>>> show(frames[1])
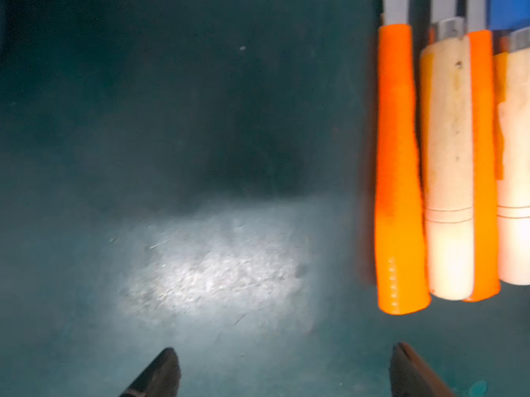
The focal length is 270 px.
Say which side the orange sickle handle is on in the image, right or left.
Right.

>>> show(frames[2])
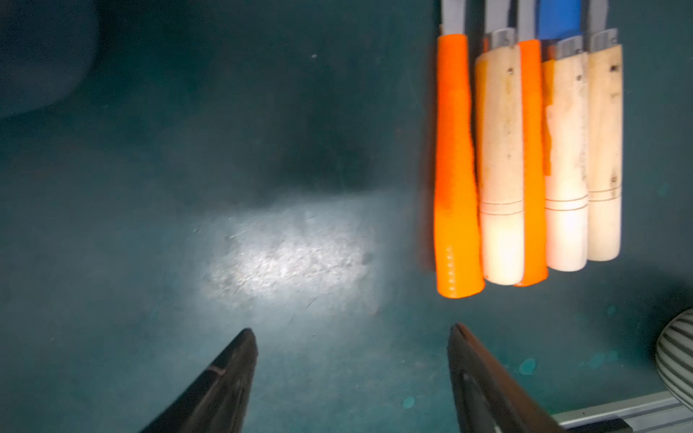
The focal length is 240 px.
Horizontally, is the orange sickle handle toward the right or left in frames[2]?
Right.

